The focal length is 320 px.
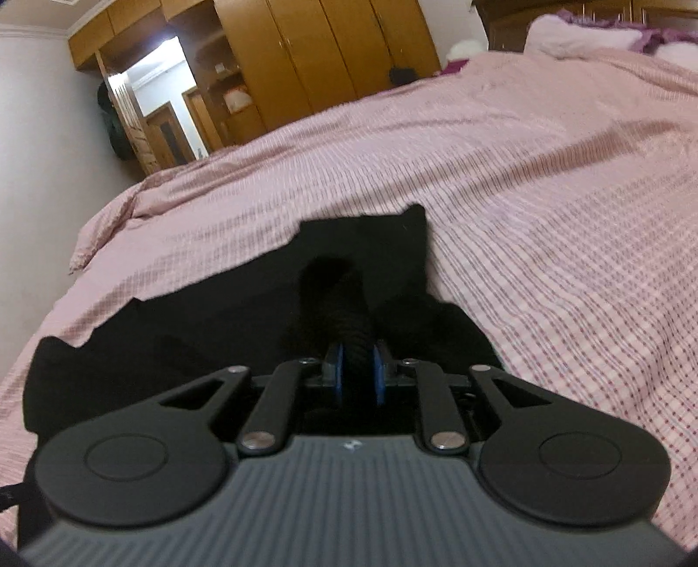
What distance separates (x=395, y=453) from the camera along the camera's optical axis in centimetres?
5.4

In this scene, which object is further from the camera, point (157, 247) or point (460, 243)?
point (157, 247)

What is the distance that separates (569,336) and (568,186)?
19.1cm

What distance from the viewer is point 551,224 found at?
225 mm

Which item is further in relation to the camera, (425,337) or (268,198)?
(268,198)

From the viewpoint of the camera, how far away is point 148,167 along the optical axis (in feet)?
8.016

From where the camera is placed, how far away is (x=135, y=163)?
103.02 inches

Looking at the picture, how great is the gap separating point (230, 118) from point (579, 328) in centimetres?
316.3

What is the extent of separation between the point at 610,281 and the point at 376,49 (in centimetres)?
295.3

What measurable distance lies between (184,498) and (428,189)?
347 millimetres

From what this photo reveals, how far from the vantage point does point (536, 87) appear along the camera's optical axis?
2.145 feet

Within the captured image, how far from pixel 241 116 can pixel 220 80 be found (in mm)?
490

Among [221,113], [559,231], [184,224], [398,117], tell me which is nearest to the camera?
[559,231]

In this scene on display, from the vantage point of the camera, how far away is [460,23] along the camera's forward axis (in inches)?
70.44

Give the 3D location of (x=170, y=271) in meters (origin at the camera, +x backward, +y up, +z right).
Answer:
(-0.423, 0.006, -0.271)

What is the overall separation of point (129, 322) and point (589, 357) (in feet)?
1.498

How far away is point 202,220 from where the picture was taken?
0.587m

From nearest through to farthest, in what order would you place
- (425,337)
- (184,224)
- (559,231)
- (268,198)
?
(425,337) < (559,231) < (268,198) < (184,224)

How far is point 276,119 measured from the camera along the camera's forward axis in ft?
8.329

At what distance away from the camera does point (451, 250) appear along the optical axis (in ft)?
0.812

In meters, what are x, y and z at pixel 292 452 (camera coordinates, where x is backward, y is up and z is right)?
(-0.054, -0.033, -0.012)

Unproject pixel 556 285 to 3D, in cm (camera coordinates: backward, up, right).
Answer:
(-17.7, -0.7, 12.9)

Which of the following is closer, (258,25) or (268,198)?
(268,198)
